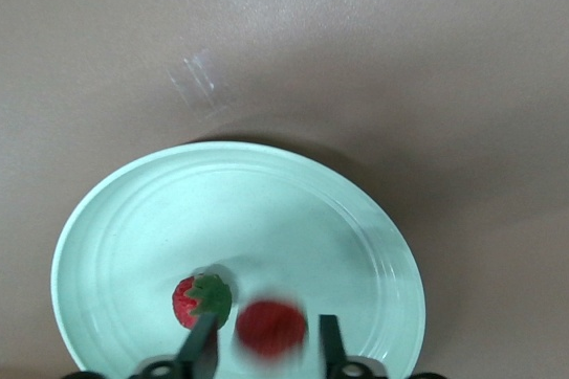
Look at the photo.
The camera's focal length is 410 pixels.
The physical width of the red strawberry at (269, 326) comes out to 1.2 inches.
The plate at (255, 213) lies at roughly 8.4 inches from the camera.
